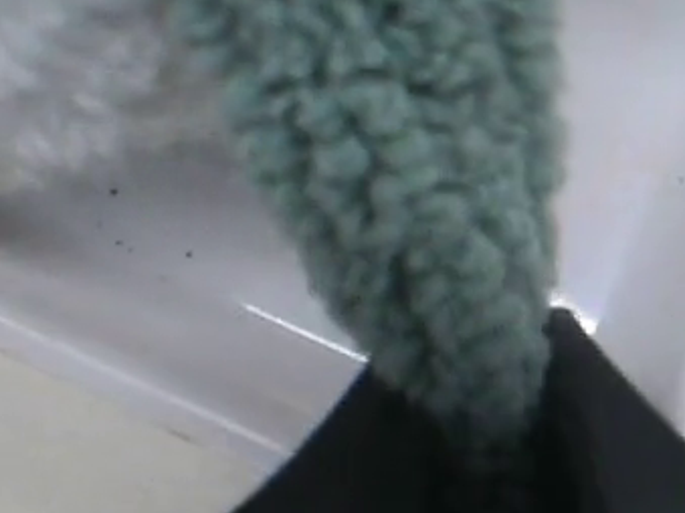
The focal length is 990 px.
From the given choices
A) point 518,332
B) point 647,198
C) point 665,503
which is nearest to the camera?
point 665,503

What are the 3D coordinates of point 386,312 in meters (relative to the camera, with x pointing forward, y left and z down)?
(0.093, -0.004, 0.005)

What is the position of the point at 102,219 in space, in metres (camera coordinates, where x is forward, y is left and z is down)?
(0.173, 0.040, -0.007)

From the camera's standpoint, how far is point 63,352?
0.171 metres

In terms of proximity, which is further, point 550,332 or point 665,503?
point 550,332

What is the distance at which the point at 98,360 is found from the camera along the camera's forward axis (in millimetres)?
170

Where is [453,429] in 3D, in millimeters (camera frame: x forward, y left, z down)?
(99, -11, 17)

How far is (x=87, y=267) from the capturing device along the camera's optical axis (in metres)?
0.172

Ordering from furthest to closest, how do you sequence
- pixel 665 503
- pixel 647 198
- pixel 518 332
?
pixel 647 198 → pixel 518 332 → pixel 665 503

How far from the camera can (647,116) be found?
0.545 ft

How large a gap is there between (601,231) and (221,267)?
0.064m

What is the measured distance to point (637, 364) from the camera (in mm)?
160

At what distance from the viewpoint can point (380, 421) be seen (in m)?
0.092

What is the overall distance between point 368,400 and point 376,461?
0.038 ft

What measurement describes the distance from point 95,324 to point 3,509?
0.031m

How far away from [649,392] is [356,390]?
78mm

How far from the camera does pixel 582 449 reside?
84 mm

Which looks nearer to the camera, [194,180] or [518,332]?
[518,332]

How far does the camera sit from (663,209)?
163 mm

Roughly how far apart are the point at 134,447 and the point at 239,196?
0.142 ft

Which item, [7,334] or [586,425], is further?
[7,334]

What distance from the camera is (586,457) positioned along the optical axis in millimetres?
83

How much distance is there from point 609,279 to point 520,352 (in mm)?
71
